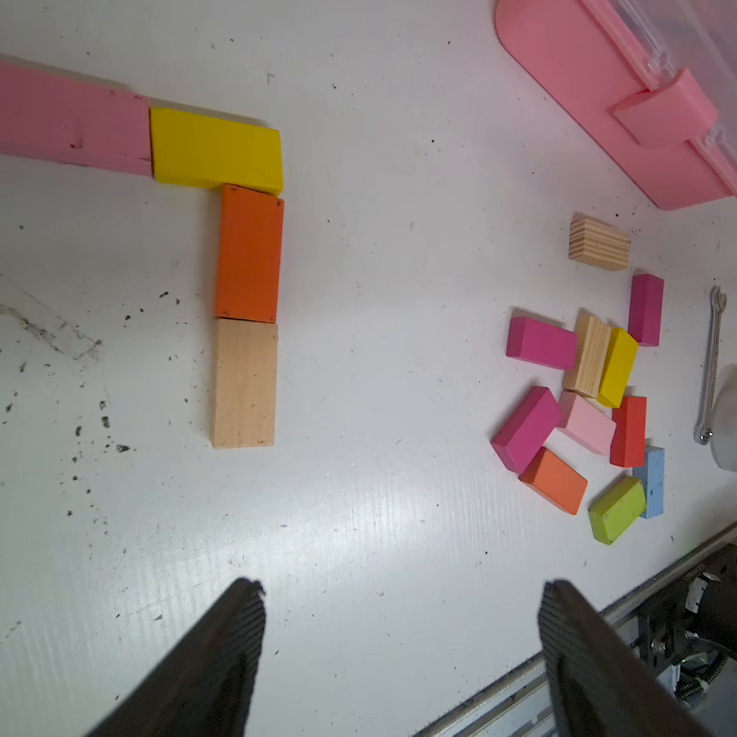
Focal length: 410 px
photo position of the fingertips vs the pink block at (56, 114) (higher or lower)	lower
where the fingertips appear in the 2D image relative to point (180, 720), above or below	above
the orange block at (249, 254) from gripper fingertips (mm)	167
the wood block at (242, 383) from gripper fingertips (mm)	141
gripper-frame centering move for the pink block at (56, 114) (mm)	140 left and 98 up
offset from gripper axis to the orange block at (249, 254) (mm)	77 left and 42 up
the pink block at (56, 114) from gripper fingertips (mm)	215
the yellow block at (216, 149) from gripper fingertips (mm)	199
